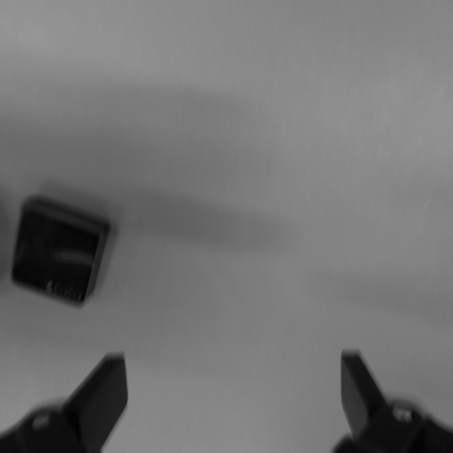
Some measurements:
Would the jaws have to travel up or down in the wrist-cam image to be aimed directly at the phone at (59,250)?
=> up
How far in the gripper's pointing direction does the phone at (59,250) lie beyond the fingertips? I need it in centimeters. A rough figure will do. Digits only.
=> 16
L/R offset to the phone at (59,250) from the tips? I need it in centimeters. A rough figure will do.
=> 16 left
